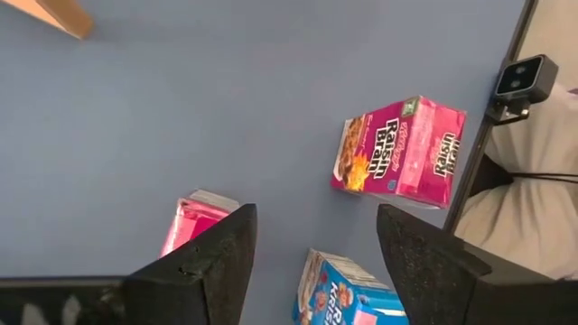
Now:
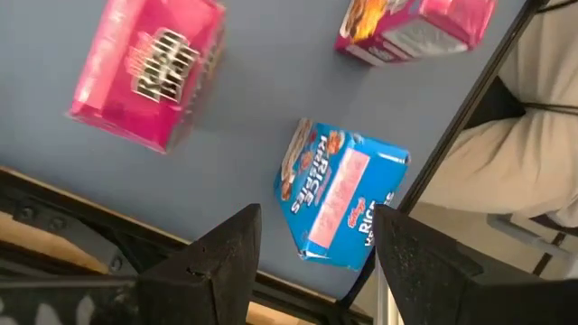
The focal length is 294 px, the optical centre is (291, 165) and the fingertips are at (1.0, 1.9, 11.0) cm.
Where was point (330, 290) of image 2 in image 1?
out of view
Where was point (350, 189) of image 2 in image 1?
out of view
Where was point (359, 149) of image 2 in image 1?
[367, 311]
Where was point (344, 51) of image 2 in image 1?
[339, 190]
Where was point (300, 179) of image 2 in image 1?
[318, 318]
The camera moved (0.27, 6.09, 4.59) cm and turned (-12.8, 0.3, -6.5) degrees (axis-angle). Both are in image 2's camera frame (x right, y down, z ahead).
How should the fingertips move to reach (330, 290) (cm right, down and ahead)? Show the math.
Same point in image 1: out of view, so can't triangulate
Estimated depth ~ 32.0 cm
Right of the camera = (x - centre x) * depth / focal length = (330 - 291) * 32.0 / 294 = 4.2 cm
Down from the camera = (y - centre y) * depth / focal length = (290 - 165) * 32.0 / 294 = 13.6 cm
From the fingertips = (right, down, depth) - fingertips = (4.2, 13.6, 32.0) - (1.0, 1.9, 11.0) = (3.2, 11.7, 21.0) cm
Between the fingers? no
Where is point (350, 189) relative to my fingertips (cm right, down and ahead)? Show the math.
Same point in image 1: out of view, so can't triangulate
Estimated depth ~ 15.8 cm
Right of the camera = (x - centre x) * depth / focal length = (350 - 291) * 15.8 / 294 = 3.2 cm
Down from the camera = (y - centre y) * depth / focal length = (189 - 165) * 15.8 / 294 = 1.3 cm
From the fingertips = (right, down, depth) - fingertips = (3.2, 1.3, 15.8) - (1.0, 1.9, 11.0) = (2.2, -0.6, 4.8) cm
Between the fingers? no
